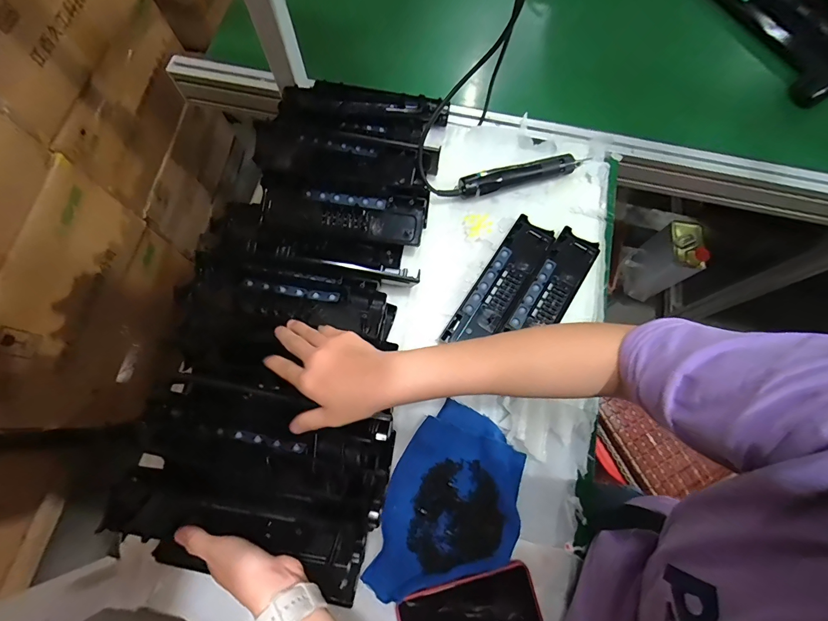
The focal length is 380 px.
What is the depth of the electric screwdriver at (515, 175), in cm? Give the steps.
Opposite edges: (459, 191), (591, 158)
Real size parallel to the image plane: about 22.7 cm
Apparent size = sqrt((591 - 459)^2 + (191 - 158)^2) = 136 px
Distance from the camera = focal length * real size / apparent size = 380 * 22.7 / 136 = 63.4 cm
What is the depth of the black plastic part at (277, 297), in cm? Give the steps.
Opposite edges: (184, 305), (396, 308)
Real size parallel to the image plane: about 27.2 cm
Apparent size = sqrt((396 - 184)^2 + (308 - 305)^2) = 212 px
Distance from the camera = focal length * real size / apparent size = 380 * 27.2 / 212 = 48.8 cm
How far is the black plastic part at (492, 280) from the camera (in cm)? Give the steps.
Opposite edges: (527, 217), (445, 343)
Real size parallel to the image plane: about 22.9 cm
Apparent size = sqrt((527 - 445)^2 + (343 - 217)^2) = 150 px
Distance from the camera = focal length * real size / apparent size = 380 * 22.9 / 150 = 58.0 cm
